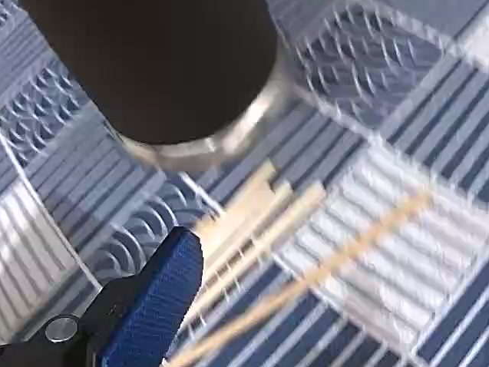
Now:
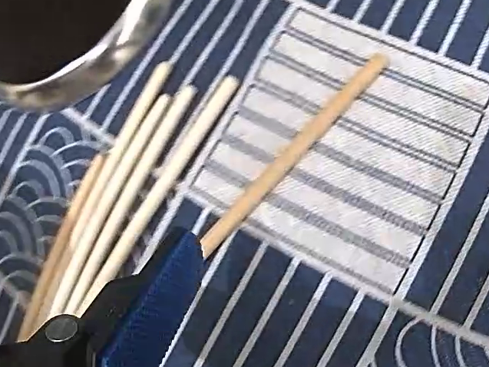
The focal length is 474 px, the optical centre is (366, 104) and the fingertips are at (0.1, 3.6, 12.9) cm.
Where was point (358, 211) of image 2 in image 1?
[392, 292]
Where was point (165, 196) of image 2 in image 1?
[258, 257]
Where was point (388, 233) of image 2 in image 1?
[410, 310]
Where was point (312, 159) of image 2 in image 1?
[368, 253]
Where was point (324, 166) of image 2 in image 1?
[375, 259]
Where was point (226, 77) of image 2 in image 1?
[314, 182]
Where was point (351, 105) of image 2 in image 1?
[401, 220]
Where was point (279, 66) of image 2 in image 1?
[355, 182]
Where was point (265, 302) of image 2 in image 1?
[316, 340]
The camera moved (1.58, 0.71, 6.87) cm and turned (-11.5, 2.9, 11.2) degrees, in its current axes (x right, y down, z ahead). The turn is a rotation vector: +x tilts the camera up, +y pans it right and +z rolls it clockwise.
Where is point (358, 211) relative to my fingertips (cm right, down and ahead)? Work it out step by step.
Same point in image 1: (392, 292)
Lens distortion: too large to triangulate
Estimated depth ≈ 13.6 cm
Right of the camera = (x - centre x) · depth / focal length = (358 - 366) · 13.6 / 474 = -0.2 cm
Down from the camera = (y - centre y) · depth / focal length = (211 - 104) · 13.6 / 474 = 3.1 cm
Offset = (right, down, depth) - fingertips = (-0.2, 3.1, 13.6) - (0.1, 3.6, 12.9) = (-0.3, -0.5, 0.7) cm
If I closed now, would that point be between the fingertips? maybe
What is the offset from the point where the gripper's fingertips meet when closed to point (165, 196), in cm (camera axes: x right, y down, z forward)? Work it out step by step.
Same point in image 1: (258, 257)
Lens distortion: too large to triangulate
Estimated depth ≈ 14.2 cm
Right of the camera ≈ -6.5 cm
Down from the camera ≈ 3.0 cm
Offset = (right, down, depth) - fingertips = (-6.5, 3.0, 14.2) - (0.1, 3.6, 12.9) = (-6.6, -0.6, 1.3) cm
If I closed now, would that point be between the fingertips? no
